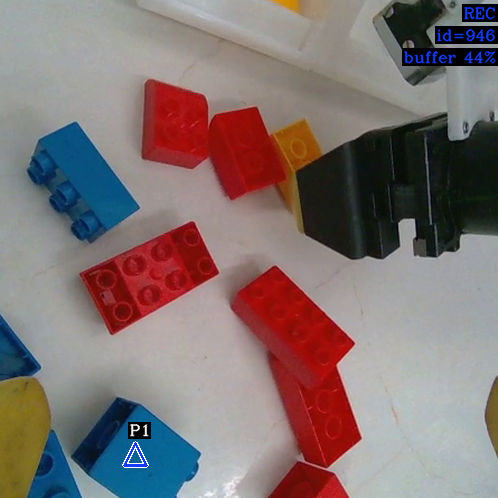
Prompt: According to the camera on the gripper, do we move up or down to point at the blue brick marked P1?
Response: down

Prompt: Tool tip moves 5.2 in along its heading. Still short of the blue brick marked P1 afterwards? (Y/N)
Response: N

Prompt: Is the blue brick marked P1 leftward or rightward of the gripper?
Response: left

